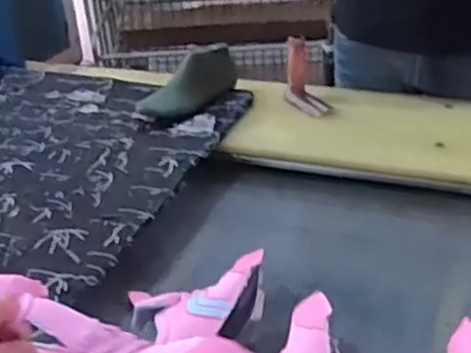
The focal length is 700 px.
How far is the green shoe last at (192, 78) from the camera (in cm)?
127.5
